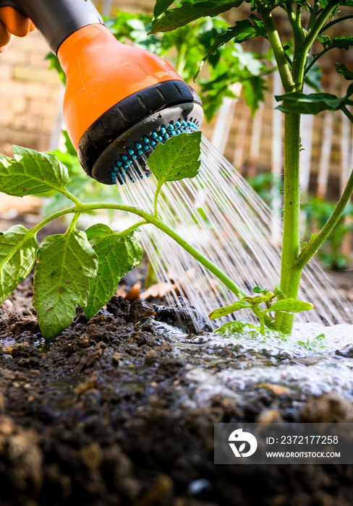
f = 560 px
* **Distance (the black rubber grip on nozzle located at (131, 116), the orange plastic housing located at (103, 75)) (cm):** 3
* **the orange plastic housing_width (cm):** 5
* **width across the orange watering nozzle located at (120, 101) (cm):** 6
